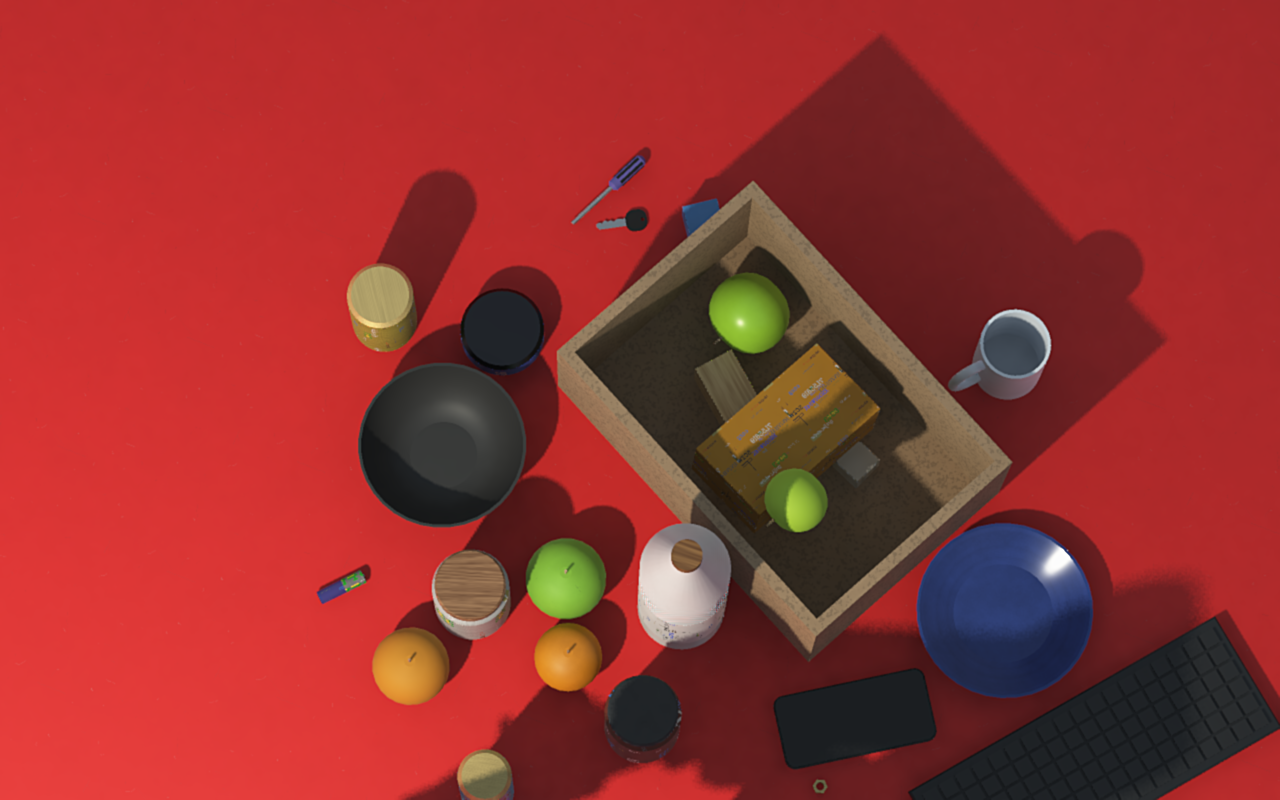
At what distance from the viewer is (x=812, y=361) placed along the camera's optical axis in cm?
494.8

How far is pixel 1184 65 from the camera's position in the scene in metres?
5.121

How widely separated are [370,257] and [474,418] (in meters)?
0.201

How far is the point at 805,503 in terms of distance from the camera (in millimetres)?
4845

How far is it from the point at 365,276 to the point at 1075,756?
2.810ft

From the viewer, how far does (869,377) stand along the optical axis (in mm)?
5049

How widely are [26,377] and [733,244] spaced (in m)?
0.732

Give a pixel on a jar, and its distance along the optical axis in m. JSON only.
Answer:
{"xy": [471, 594], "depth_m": 4.886}

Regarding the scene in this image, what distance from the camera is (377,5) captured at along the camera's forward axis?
5125mm

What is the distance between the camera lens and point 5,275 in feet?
16.618

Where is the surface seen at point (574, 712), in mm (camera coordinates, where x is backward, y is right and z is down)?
(-4982, -66, 314)

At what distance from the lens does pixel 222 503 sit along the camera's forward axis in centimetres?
502.1

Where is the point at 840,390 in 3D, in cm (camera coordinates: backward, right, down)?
(-494.0, 20.0, -0.9)

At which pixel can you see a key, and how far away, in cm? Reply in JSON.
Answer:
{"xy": [628, 221], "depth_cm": 507.9}

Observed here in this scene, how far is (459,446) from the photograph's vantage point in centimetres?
503.0

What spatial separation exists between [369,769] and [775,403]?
0.548m
